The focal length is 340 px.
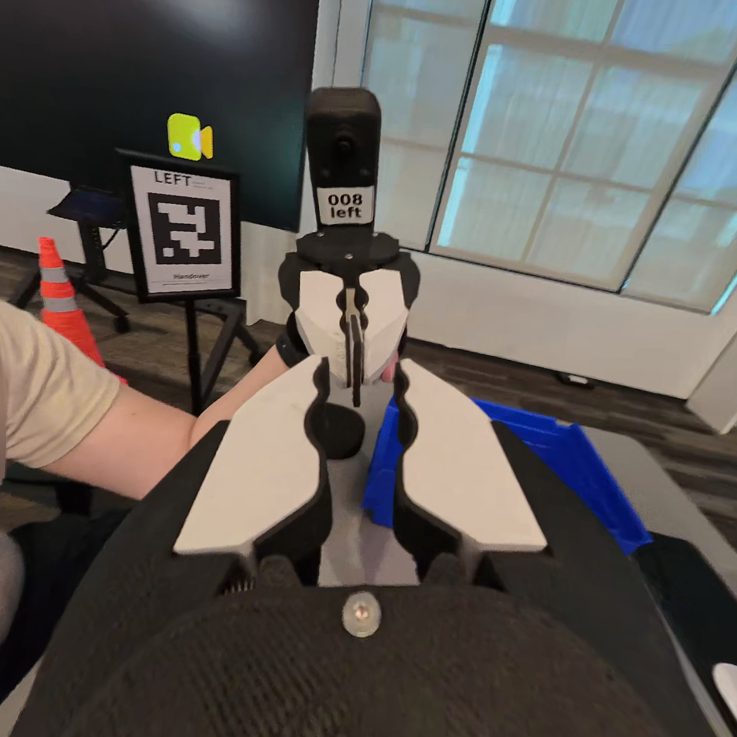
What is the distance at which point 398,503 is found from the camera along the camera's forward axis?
0.07 metres

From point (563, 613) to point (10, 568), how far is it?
21.50 inches

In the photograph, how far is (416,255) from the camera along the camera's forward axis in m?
2.73

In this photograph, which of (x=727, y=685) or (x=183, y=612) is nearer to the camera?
(x=183, y=612)

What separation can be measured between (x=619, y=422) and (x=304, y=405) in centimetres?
293.8

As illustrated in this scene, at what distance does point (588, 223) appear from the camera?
8.368 ft

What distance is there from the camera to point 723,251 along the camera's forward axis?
249.7 cm

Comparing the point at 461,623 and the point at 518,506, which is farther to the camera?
the point at 518,506

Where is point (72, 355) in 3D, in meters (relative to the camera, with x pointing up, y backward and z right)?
(0.012, -0.330, -0.290)

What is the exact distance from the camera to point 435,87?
2347mm

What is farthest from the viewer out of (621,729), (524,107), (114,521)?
(524,107)

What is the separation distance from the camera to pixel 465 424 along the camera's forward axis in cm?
9.2

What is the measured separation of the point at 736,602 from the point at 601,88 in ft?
9.73

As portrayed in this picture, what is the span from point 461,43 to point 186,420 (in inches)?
115.97

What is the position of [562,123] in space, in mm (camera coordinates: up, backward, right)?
(1646, -2336, 1303)

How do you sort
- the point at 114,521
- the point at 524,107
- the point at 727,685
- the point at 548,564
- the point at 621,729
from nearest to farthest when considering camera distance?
the point at 621,729
the point at 548,564
the point at 727,685
the point at 114,521
the point at 524,107

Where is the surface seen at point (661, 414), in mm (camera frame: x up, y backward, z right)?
(-366, -2656, 2299)

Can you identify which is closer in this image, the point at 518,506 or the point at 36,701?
the point at 36,701

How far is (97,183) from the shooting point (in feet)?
4.51

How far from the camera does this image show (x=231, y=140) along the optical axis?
4.077 feet

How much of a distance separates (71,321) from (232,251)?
109.8 cm

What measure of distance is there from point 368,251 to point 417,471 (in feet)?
0.62

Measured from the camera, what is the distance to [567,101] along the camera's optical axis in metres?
2.29
